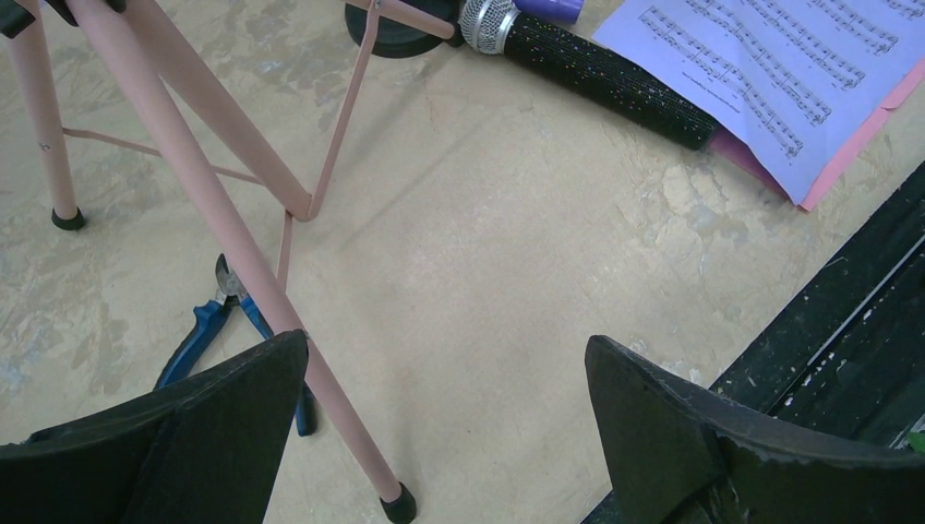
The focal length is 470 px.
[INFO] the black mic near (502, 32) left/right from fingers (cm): right 3.6
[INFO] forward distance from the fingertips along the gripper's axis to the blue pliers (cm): 12.2
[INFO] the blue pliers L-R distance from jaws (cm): left 18.1
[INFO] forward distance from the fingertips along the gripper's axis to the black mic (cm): 33.0
